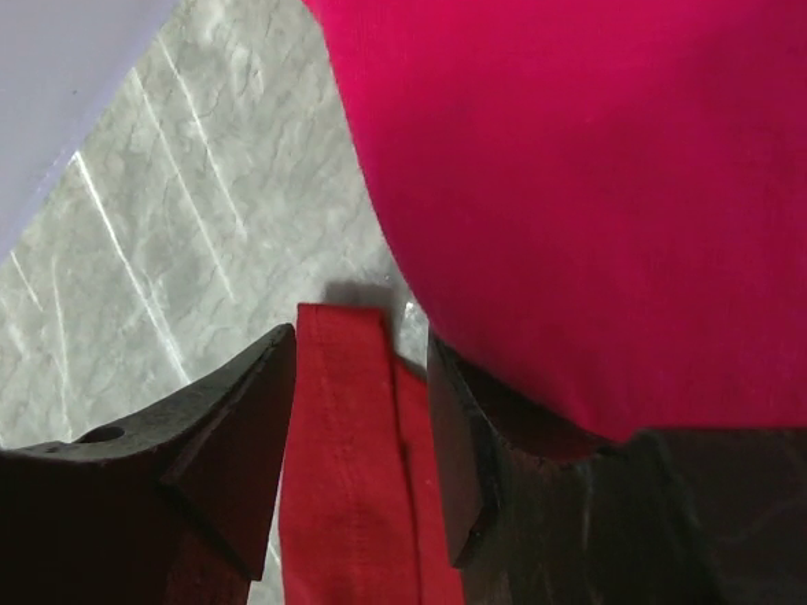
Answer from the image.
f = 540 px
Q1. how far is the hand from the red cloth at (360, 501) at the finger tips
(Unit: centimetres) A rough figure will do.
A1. It's 8 cm.

